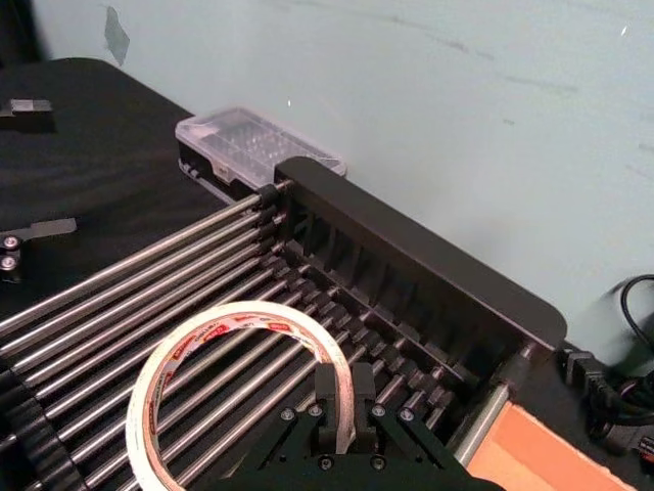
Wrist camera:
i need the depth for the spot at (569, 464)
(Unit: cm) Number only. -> 22.5
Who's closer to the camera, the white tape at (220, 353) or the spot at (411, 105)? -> white tape at (220, 353)
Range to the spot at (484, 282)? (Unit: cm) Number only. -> 23.7
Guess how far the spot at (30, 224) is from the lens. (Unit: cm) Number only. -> 34.9
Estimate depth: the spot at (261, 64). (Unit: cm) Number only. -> 41.5
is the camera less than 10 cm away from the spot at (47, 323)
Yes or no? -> No.
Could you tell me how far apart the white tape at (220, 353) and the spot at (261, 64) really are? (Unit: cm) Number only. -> 30.0
